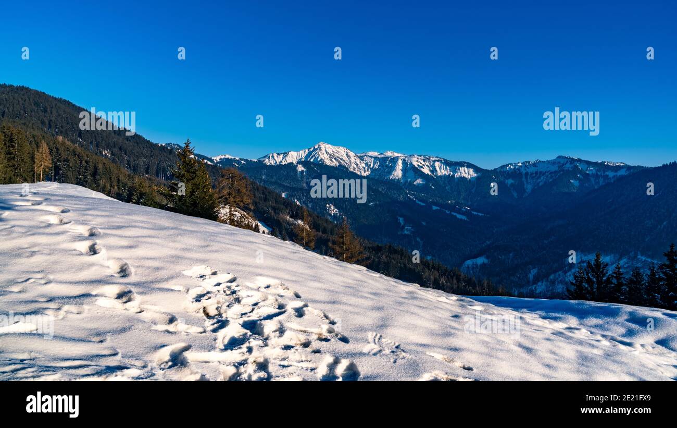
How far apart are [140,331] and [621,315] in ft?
52.1

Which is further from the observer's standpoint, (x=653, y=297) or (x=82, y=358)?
(x=653, y=297)

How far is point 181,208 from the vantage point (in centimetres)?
2898

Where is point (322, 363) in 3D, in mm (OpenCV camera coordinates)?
(-276, 2504, 5344)

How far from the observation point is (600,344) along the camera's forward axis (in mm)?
9438

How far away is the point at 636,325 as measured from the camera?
1144cm

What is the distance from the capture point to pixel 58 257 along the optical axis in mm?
7199

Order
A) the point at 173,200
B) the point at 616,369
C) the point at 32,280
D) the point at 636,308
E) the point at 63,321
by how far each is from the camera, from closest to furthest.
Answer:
the point at 63,321, the point at 32,280, the point at 616,369, the point at 636,308, the point at 173,200

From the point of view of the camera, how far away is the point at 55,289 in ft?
19.4

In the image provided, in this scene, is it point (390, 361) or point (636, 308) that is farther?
point (636, 308)

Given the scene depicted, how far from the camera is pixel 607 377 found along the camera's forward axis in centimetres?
696

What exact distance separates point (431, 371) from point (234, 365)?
11.0ft

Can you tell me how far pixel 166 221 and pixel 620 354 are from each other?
15.3 metres

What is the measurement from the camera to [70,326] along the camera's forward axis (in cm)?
496

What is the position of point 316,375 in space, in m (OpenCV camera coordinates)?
(-0.34, 2.55, 5.01)

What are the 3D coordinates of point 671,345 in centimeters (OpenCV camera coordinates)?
(1040, 411, 992)

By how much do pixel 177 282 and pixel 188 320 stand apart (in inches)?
66.5

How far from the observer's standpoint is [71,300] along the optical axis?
5.61 m

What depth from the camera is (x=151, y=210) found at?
588 inches

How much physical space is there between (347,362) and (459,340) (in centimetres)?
340

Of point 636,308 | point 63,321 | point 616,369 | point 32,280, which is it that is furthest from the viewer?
point 636,308
